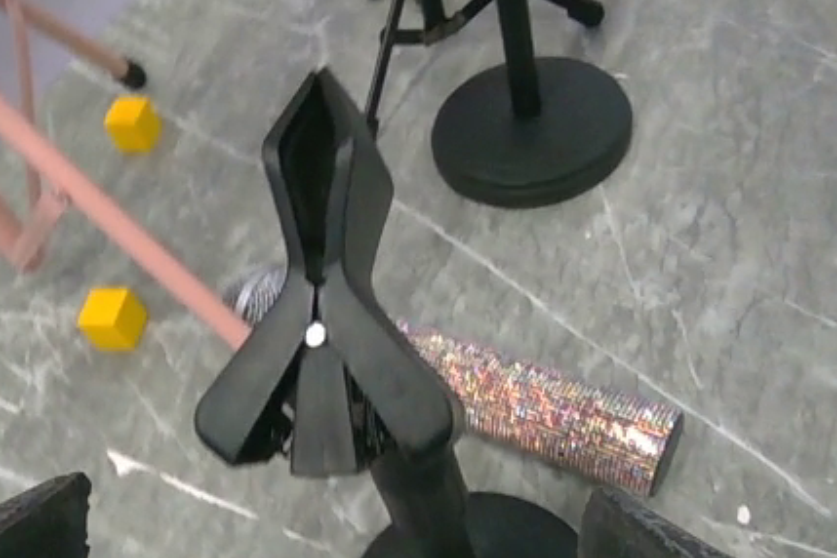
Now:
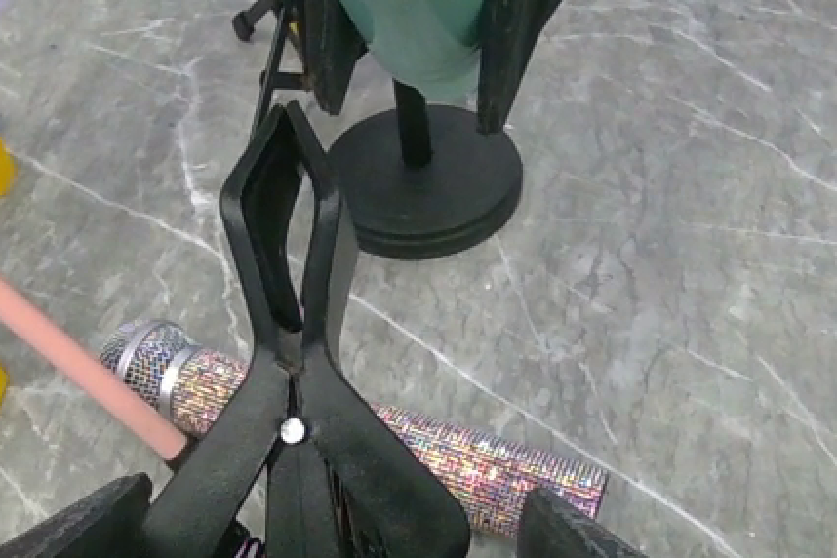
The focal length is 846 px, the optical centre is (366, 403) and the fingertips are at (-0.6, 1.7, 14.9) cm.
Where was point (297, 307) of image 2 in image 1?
[325, 234]
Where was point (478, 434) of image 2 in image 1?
[564, 374]
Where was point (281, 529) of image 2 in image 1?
[305, 416]
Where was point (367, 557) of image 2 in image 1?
[381, 443]
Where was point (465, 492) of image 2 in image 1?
[538, 425]
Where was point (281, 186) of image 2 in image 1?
[321, 136]
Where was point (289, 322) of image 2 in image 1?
[319, 247]
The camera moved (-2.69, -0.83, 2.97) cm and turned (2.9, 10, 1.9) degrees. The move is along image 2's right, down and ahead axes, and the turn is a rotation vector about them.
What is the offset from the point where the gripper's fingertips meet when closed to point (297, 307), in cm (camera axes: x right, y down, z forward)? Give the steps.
In image 1: (325, 234)
Lens distortion: small
Without the rotation = (325, 234) rotated by (-2.9, -10, -1.9) degrees = (170, 279)
Shift in x = 170 - 297 = -127 px
Pixels from centre = 170 - 366 = -196 px
Depth = (focal length * move right - pixels from centre * move ahead) / shift = (846 * (-2.69) - (-196) * 2.97) / (-127) = (-2275.74 - (-582.12)) / (-127) = -1693.62 / (-127) = 13.3 cm
Right of the camera = (x - centre x) * depth / focal length = (297 - 366) * 13.3 / 846 = -1.1 cm
Down from the camera = (y - centre y) * depth / focal length = (307 - 403) * 13.3 / 846 = -1.5 cm
From the fingertips = (right, down, depth) - fingertips = (-1.1, -1.5, 13.3) - (-0.6, 1.7, 14.9) = (-0.5, -3.2, -1.6) cm
Between the fingers? no
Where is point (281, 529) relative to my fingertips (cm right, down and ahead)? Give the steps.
In image 1: (305, 416)
Lens distortion: small
Without the rotation = (305, 416) rotated by (-2.9, -10, -1.9) degrees = (154, 465)
Shift in x = 154 - 281 = -127 px
Pixels from centre = 154 - 366 = -212 px
Depth = (focal length * move right - pixels from centre * move ahead) / shift = (846 * (-2.69) - (-212) * 2.97) / (-127) = (-2275.74 - (-629.64)) / (-127) = -1646.1 / (-127) = 13.0 cm
Right of the camera = (x - centre x) * depth / focal length = (281 - 366) * 13.0 / 846 = -1.3 cm
Down from the camera = (y - centre y) * depth / focal length = (529 - 403) * 13.0 / 846 = 1.9 cm
From the fingertips = (right, down, depth) - fingertips = (-1.3, 1.9, 13.0) - (-0.6, 1.7, 14.9) = (-0.7, 0.2, -1.9) cm
Between the fingers? maybe
